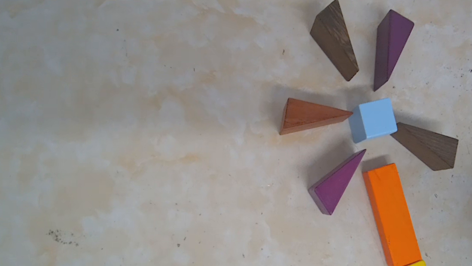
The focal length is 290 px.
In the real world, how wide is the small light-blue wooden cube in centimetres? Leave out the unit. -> 3.9
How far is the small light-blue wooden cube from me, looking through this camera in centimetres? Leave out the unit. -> 25.3
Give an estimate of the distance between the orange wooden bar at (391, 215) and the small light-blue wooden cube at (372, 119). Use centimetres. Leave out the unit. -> 8.4
